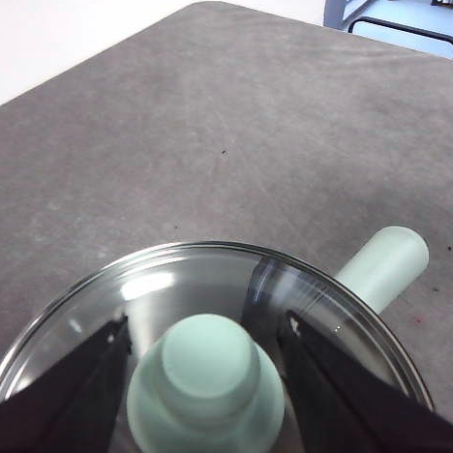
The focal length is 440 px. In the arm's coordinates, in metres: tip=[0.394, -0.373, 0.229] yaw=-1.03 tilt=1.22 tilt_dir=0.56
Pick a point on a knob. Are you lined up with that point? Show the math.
Knob: pixel (206, 387)
Going straight down, the gripper lands at: (209, 341)
Offset right in the image: about -0.002 m
Offset up in the image: about -0.013 m
Image right, in the arm's axes = (cos(yaw), sin(yaw)) = (cos(-1.03), sin(-1.03)) = (0.515, -0.857)
Image up, in the arm's axes = (-sin(yaw), cos(yaw)) = (0.857, 0.515)
Move = offset right * image right + offset up * image up = -0.002 * (0.515, -0.857) + (-0.013) * (0.857, 0.515) = (-0.012, -0.005) m
Goal = tip + move = (0.394, -0.373) + (-0.012, -0.005) = (0.382, -0.378) m
Length of the move = sqrt((-0.012)^2 + (-0.005)^2) = 0.013 m
Lined up (within 0.02 m)? 0.013 < 0.02, so yes
